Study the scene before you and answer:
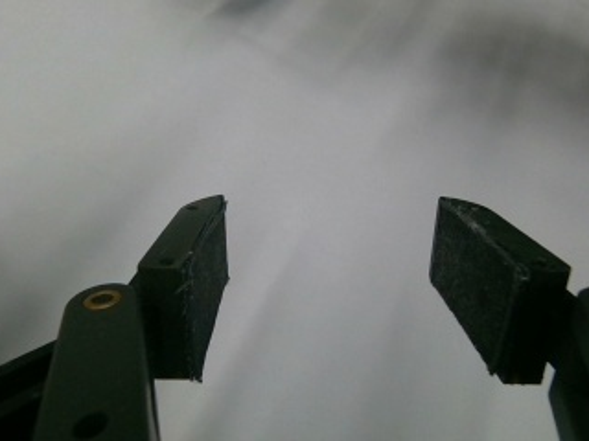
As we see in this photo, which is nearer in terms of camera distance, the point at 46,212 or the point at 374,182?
the point at 46,212

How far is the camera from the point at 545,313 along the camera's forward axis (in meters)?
0.073

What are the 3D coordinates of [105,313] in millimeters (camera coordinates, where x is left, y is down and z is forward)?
(31, 15, 66)

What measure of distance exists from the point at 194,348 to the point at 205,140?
0.514 feet

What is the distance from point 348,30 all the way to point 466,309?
24.5 cm

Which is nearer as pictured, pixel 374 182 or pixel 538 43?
pixel 374 182

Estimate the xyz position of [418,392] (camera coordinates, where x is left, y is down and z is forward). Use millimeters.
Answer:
(-56, 78, 182)

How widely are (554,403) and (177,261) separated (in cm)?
7.2

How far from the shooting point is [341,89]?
254 mm

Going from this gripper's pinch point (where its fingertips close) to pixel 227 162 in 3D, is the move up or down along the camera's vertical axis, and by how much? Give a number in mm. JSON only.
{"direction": "up", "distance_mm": 33}

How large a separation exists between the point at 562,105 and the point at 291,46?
0.671 ft

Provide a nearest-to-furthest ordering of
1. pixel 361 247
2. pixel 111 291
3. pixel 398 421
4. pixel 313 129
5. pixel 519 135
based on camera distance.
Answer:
pixel 111 291
pixel 398 421
pixel 361 247
pixel 313 129
pixel 519 135

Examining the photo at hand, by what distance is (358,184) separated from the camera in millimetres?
224

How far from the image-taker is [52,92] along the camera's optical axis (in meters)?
0.207

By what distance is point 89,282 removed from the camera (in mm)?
170

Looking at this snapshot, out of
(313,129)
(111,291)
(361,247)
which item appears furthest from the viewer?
(313,129)

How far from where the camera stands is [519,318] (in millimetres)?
74

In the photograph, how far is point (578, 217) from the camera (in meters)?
0.252

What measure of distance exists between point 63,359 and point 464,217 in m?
0.083

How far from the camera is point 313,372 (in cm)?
17.5

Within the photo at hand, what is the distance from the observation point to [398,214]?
22.2cm

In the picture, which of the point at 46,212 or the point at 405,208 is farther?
the point at 405,208

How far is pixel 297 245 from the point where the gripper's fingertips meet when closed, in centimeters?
8.9

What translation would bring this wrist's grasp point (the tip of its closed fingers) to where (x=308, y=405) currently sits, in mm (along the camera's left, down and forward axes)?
(3, 76, 57)

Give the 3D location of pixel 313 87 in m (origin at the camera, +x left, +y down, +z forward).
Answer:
(-0.012, -0.083, 0.250)

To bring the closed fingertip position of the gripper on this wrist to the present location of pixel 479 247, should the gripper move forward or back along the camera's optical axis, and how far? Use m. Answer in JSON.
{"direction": "back", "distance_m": 0.027}

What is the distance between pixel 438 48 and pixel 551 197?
0.131 meters
